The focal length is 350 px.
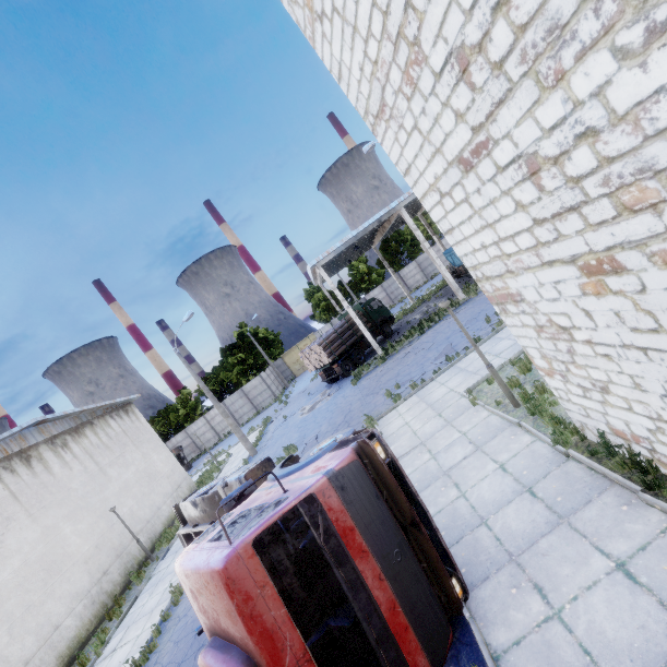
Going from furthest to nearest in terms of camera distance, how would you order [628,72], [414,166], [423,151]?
1. [414,166]
2. [423,151]
3. [628,72]

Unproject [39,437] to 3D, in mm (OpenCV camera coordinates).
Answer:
(-14316, 5060, 17332)

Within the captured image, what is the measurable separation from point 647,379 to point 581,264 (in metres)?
1.65

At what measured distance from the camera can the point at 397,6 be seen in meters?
3.79

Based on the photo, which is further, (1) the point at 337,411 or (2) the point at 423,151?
(1) the point at 337,411

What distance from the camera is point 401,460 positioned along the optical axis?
1042cm

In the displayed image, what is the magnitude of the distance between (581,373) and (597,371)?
0.42m

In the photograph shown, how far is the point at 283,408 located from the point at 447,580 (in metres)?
29.2

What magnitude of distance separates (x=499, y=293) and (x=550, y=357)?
1361 mm

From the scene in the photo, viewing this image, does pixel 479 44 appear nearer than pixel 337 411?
Yes

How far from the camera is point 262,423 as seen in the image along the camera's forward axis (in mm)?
32626

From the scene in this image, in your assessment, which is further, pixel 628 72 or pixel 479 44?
pixel 479 44

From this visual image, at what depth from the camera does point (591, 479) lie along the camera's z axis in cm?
578

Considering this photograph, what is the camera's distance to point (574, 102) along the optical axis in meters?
2.79

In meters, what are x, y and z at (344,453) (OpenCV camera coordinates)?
(0.17, 1.78, 5.20)

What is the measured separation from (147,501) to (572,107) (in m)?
24.9

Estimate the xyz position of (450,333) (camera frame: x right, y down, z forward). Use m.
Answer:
(6.40, 0.00, 19.00)

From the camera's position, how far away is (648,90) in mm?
2305

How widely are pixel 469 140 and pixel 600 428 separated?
5162 mm

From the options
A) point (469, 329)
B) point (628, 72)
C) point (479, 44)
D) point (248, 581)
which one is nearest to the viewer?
point (628, 72)

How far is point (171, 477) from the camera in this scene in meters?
23.9

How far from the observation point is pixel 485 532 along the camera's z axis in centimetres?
625

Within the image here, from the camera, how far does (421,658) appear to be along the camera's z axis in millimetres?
4456
